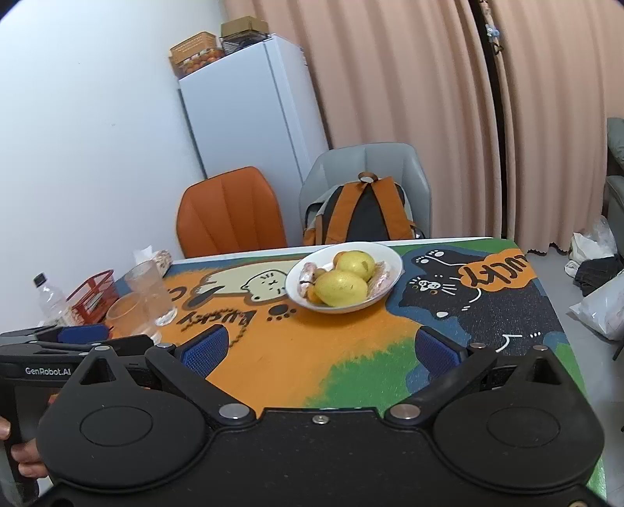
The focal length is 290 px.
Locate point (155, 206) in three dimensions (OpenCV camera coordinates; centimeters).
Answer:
(-70.8, -21.8, 109.5)

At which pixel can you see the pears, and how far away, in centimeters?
(341, 288), 42.9 centimeters

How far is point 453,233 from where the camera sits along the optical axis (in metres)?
1.676

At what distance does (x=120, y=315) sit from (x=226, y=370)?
0.267 meters

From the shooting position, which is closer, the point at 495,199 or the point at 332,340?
the point at 332,340

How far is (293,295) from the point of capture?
487 millimetres

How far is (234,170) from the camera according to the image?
129.9 cm

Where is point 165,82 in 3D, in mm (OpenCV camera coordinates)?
(-758, -855, 1085)

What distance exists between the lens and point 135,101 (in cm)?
93.9

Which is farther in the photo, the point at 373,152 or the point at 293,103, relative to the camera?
the point at 293,103

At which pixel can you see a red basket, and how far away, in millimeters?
(94,293), 646 millimeters

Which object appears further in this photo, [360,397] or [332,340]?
[332,340]

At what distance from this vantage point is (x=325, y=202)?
99.9cm

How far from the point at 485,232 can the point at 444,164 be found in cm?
51.5

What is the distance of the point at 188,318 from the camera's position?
56.1cm

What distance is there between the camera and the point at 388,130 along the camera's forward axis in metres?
1.514

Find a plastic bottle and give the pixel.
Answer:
(49,296)

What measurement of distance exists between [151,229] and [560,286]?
2160 millimetres

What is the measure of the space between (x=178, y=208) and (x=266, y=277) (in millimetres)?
837

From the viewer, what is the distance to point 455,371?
7.1cm
